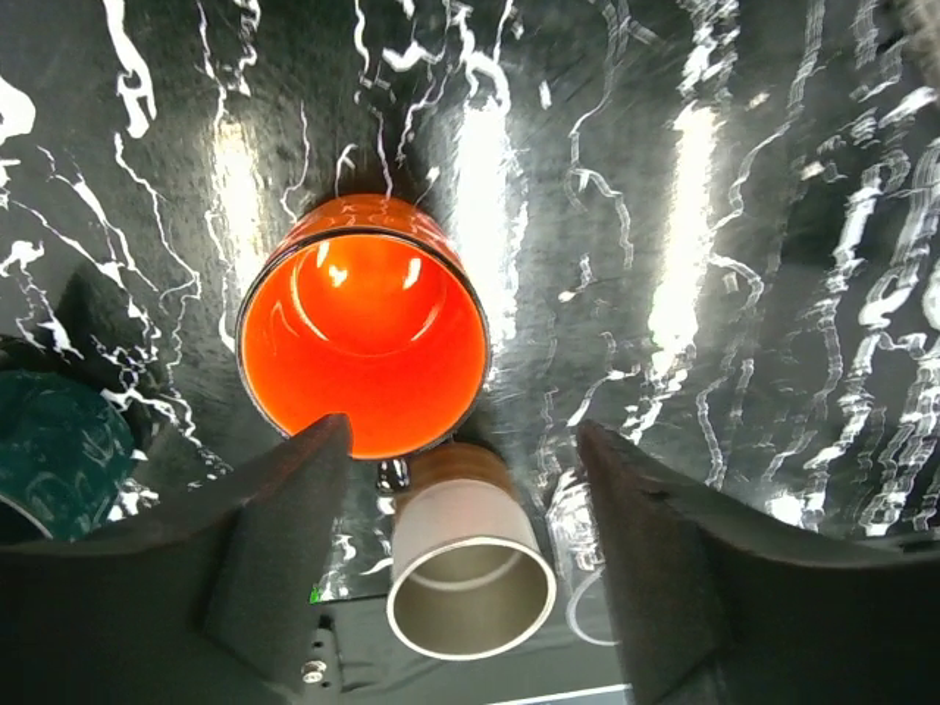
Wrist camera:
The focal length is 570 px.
Please tell me the depth of the brown-and-cream cup at x=470, y=566 as seen from the camera. Answer: About 320 mm from the camera.
left/right distance from the fingertips to the orange mug at x=364, y=345 Answer: 50 mm to the left, approximately.
